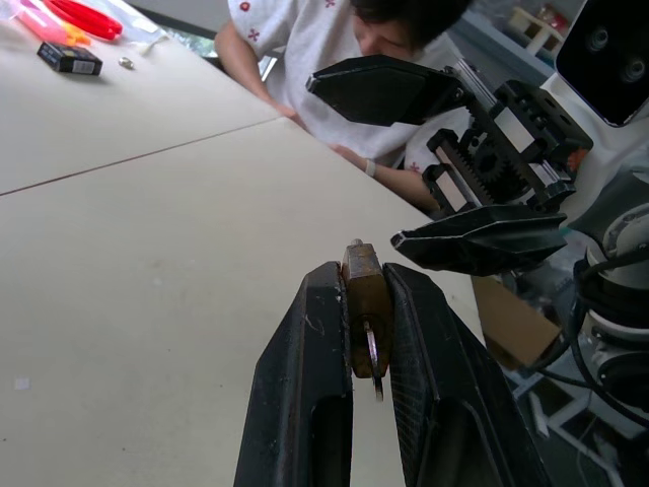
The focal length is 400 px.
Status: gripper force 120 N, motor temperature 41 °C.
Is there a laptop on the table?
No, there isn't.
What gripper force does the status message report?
The reported gripper force is 120 N.
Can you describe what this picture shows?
A black gripper holds a small brass-coloured lock with a key in it above a pale table, with a second gripper nearby and a person in a white top sitting at the far side.
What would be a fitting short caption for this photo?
Robot gripper at a white table
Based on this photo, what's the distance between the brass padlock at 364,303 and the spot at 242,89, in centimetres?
My estimate is 64.2 centimetres.
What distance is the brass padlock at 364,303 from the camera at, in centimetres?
Maybe 8.6 centimetres.
